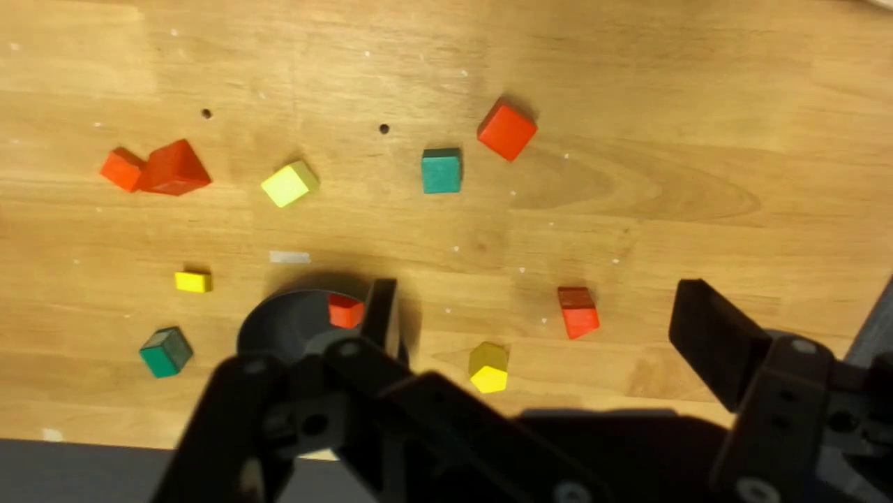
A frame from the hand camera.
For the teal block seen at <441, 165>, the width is 3 centimeters.
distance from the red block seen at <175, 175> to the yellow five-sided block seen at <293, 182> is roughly 10 centimeters
